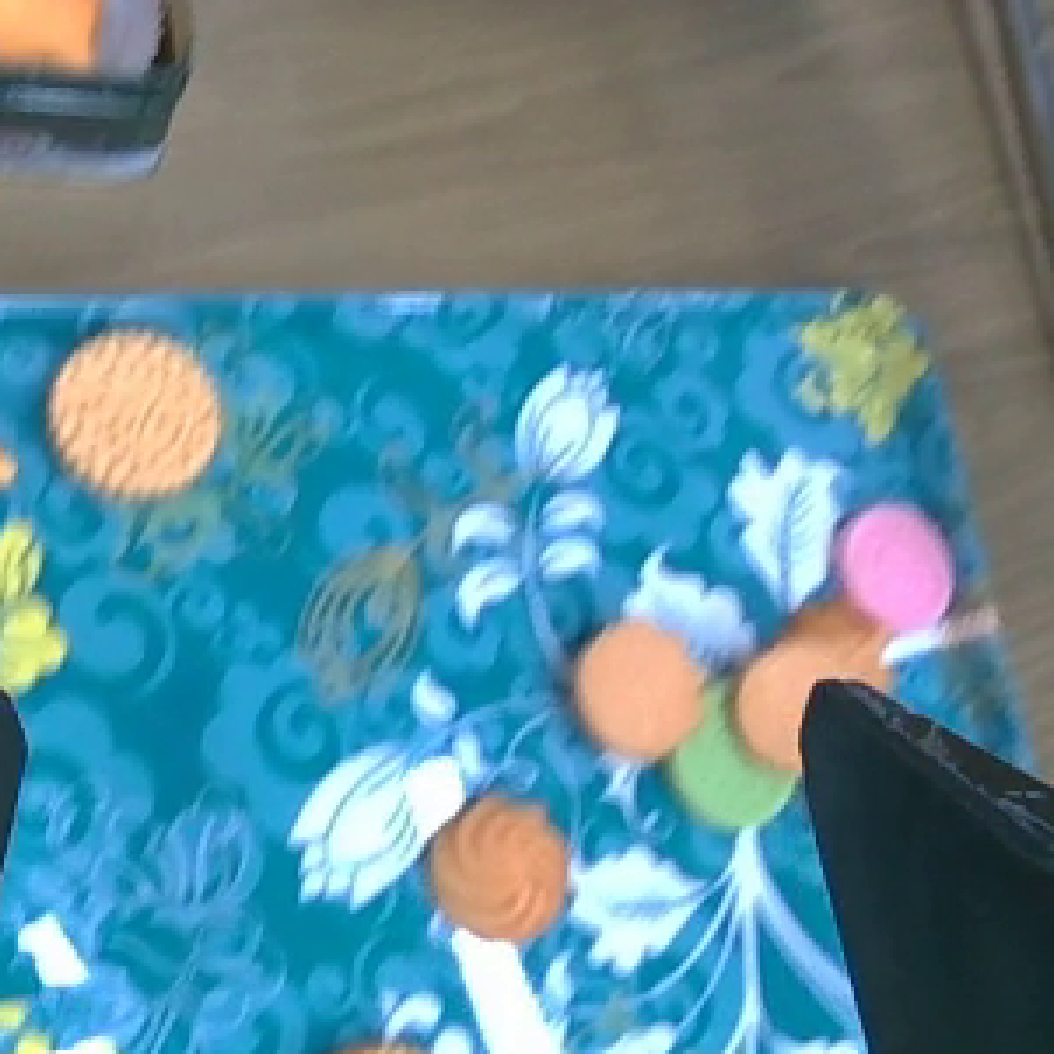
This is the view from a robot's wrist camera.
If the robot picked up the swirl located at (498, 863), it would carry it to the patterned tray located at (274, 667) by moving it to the left in the frame.
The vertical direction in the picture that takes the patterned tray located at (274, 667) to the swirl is down.
